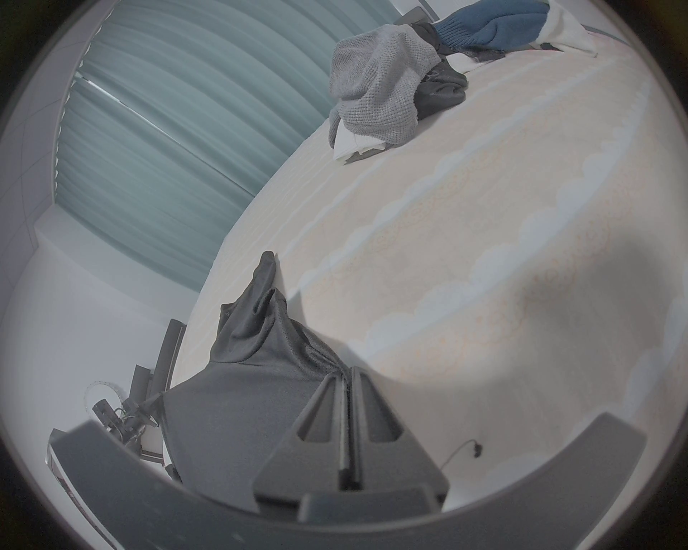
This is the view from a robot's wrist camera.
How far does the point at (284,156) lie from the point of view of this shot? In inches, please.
45.0

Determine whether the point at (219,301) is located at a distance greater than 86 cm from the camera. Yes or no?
No.

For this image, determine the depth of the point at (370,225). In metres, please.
0.134

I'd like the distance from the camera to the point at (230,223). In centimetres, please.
145.8

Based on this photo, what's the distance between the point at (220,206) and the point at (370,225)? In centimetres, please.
167.9

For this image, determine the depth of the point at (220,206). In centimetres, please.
132.5

